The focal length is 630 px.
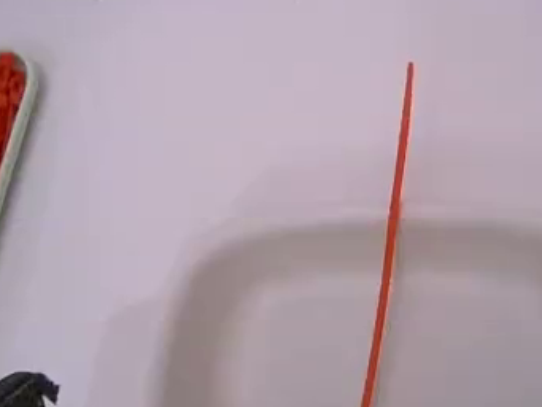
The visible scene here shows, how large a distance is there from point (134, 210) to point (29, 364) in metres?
0.091

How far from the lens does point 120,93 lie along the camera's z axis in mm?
388

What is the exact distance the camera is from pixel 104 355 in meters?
0.319

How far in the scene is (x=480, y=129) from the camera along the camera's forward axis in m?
0.317

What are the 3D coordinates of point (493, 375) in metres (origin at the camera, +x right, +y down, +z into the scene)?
(0.096, 0.075, 0.263)

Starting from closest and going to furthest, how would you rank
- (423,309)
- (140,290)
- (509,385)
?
(509,385) < (423,309) < (140,290)

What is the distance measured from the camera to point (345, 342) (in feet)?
0.944

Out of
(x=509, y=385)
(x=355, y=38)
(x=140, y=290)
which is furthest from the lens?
(x=355, y=38)

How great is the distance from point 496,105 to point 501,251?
9.0 cm

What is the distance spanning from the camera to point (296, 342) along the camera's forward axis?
0.294 m

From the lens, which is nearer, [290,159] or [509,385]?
[509,385]

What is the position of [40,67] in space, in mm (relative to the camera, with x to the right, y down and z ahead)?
(-146, -87, 414)

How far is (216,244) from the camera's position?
0.283 m

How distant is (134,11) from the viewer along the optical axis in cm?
41.6

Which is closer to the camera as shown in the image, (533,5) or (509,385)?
(509,385)

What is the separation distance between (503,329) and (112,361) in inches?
7.34

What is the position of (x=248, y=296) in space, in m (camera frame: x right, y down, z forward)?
(-0.010, 0.044, 0.302)

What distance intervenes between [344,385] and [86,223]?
0.549 ft

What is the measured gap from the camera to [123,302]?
32.8 cm

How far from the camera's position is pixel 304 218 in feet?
0.914

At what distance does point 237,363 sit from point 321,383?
40 millimetres

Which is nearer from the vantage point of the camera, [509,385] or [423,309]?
[509,385]

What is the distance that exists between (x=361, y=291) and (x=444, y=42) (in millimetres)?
154
